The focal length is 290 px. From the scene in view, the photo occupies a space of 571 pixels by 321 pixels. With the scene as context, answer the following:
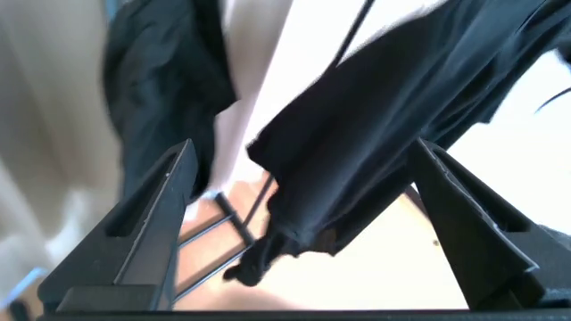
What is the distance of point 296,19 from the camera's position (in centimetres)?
69.5

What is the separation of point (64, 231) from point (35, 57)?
54.4 cm

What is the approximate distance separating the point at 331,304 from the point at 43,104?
47.22 inches

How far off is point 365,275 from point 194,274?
0.787m

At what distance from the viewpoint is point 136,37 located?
206 millimetres

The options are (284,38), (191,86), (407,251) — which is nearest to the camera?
(191,86)

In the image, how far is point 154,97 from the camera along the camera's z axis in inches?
8.62

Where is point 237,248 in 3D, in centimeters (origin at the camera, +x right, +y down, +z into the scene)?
(-19.2, 37.4, 123.2)

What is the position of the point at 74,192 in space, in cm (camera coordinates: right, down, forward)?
(-51.1, 7.8, 70.7)

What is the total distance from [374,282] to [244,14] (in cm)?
127.9

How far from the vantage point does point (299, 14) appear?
688mm

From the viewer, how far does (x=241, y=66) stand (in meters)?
0.703

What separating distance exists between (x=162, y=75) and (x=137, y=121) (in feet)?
0.176

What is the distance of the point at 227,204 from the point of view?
131.1cm

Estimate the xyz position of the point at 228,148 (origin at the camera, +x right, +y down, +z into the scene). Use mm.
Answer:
(-192, -43, 1035)

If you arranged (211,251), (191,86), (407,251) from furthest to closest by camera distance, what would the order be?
(407,251) → (211,251) → (191,86)

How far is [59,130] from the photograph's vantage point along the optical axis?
56.0 cm

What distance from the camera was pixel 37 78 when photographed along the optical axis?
470 millimetres

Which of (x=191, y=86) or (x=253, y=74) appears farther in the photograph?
(x=253, y=74)

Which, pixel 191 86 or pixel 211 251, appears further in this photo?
pixel 211 251

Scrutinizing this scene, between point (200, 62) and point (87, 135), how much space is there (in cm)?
46.8

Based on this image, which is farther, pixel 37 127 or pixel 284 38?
pixel 284 38

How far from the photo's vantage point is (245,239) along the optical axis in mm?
1258
